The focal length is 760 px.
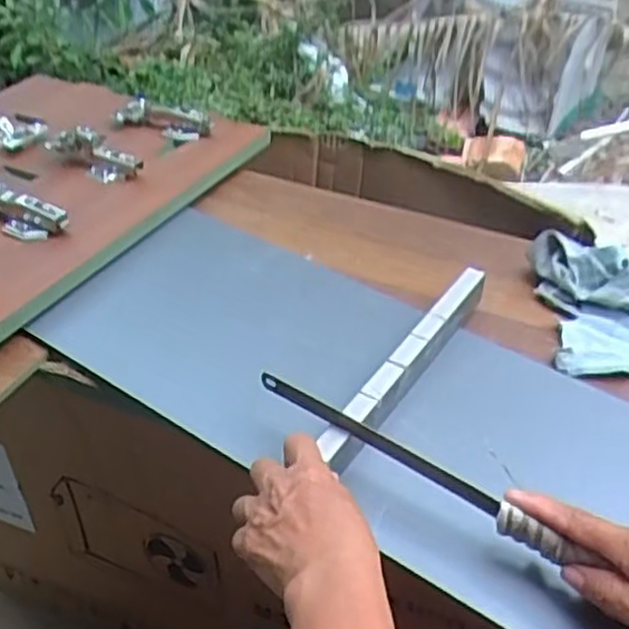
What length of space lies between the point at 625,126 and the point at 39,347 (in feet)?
6.827

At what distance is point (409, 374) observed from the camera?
572 mm

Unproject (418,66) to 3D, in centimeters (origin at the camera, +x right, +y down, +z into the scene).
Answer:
(31.3, -74.9, 239.6)

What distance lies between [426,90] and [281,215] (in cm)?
167.4

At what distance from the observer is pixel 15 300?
0.650 metres

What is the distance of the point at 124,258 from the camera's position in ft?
2.283

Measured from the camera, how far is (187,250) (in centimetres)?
72.2

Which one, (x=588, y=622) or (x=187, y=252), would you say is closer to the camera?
(x=588, y=622)

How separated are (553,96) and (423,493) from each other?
232.0cm

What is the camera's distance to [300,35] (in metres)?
2.332

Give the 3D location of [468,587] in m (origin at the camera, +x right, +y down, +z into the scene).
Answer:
(0.094, 0.166, 0.457)

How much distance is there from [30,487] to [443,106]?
1.862 meters

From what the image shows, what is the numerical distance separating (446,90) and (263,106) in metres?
0.680

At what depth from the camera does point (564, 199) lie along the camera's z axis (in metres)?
1.998

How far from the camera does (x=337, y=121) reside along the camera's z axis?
6.633 feet

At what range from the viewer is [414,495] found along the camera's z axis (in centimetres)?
49.5

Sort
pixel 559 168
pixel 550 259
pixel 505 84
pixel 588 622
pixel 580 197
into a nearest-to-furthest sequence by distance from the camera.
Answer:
pixel 588 622
pixel 550 259
pixel 580 197
pixel 559 168
pixel 505 84

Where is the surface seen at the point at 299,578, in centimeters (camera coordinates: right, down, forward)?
(-0.7, 13.1, 36.9)

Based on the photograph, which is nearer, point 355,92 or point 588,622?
point 588,622

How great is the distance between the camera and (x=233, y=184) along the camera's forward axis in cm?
87.3

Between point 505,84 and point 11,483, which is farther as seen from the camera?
point 505,84

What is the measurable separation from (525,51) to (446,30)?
0.259m

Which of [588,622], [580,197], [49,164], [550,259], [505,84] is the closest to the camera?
[588,622]
